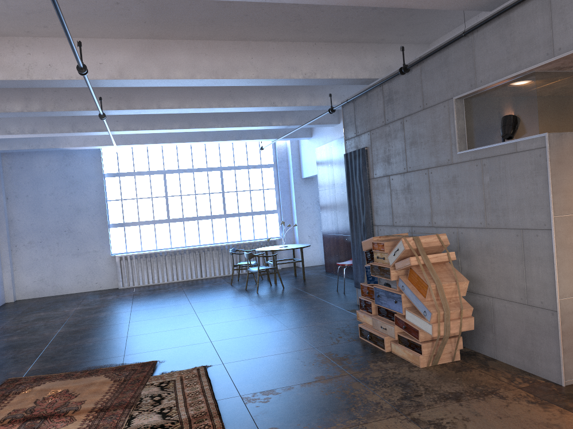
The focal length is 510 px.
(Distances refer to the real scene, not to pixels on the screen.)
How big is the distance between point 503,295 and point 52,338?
6.61 meters

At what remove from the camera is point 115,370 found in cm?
585

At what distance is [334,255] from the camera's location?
1221 centimetres

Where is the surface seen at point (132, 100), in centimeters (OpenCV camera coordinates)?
(-243, -181, 822)

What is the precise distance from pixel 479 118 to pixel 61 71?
4850 millimetres

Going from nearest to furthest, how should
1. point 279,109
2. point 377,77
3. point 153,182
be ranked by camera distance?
1. point 377,77
2. point 279,109
3. point 153,182

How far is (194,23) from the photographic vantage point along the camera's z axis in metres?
6.11

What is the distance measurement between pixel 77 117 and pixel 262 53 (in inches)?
185

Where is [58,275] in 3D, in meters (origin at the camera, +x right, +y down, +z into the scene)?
(-5.73, 1.53, 13.04)

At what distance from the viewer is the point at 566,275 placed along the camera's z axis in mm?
4202

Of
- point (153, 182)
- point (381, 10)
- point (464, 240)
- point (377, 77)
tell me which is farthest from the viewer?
point (153, 182)

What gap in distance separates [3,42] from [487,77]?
540 cm

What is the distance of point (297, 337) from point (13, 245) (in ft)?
30.3

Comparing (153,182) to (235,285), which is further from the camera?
(153,182)

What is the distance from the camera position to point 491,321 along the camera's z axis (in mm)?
5041

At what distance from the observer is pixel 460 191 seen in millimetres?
5375

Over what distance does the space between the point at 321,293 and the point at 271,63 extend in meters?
4.62

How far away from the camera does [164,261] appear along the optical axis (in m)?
13.5

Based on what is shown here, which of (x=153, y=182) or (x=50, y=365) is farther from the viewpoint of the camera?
(x=153, y=182)

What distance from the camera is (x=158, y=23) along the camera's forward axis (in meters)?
6.03

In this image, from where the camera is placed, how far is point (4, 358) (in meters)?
7.01

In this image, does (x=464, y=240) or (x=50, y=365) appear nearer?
(x=464, y=240)

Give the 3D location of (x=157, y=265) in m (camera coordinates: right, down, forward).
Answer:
(-3.39, 1.35, 13.47)
